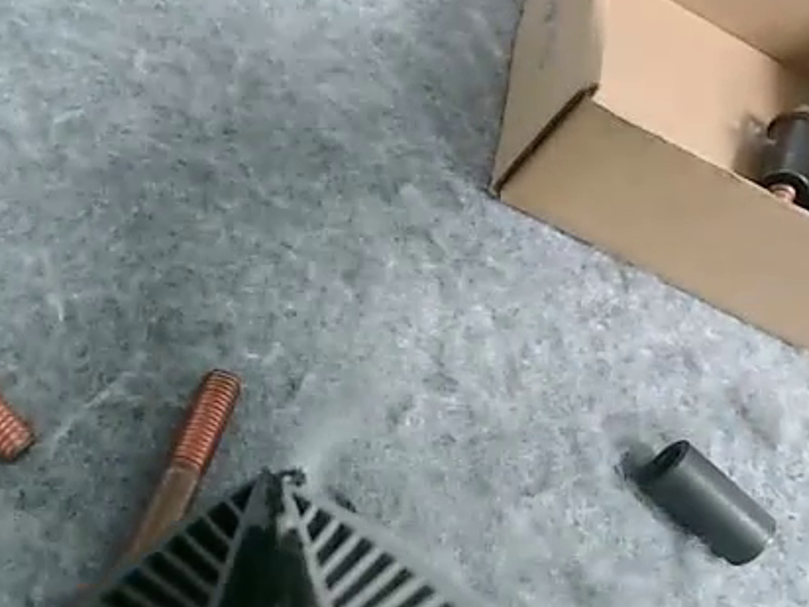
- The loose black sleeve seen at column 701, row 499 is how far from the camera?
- roughly 243 mm
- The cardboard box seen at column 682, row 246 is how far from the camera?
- roughly 278 mm
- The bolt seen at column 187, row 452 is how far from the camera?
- roughly 199 mm
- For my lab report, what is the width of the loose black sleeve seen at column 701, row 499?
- roughly 18 mm
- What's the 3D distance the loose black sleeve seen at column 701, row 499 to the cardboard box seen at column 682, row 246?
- roughly 82 mm
